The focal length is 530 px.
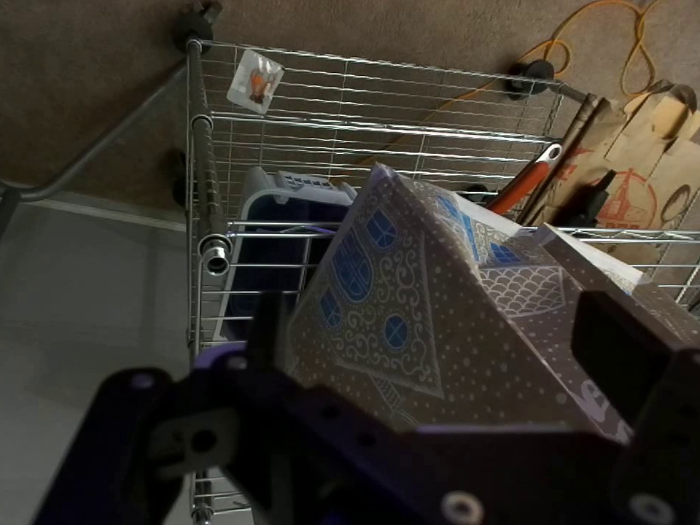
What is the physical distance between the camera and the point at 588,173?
0.899m

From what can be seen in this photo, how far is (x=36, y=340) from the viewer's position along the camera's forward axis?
948mm

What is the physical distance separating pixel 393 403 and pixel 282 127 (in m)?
1.159

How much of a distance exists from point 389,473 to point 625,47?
1898 mm

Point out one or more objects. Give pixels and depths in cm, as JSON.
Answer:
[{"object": "bag", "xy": [447, 349], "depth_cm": 33.3}]

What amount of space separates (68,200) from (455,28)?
111.7 centimetres

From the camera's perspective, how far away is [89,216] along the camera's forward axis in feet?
4.423

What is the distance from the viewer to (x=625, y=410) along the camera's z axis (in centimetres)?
13.5

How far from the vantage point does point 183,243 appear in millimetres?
1407

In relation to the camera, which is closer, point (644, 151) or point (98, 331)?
point (644, 151)

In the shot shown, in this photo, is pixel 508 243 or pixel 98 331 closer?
pixel 508 243

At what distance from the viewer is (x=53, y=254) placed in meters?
1.167

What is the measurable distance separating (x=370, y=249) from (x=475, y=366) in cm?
13.2

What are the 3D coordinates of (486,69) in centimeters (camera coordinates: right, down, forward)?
(39.0, -55.2, 154.5)

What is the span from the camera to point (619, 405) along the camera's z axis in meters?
0.137

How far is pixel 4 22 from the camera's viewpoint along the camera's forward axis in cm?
115.2

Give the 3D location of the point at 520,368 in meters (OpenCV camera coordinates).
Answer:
(0.092, 0.058, 0.293)

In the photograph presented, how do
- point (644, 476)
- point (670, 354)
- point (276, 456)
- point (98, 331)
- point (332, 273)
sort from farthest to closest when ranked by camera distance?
point (98, 331)
point (332, 273)
point (670, 354)
point (276, 456)
point (644, 476)
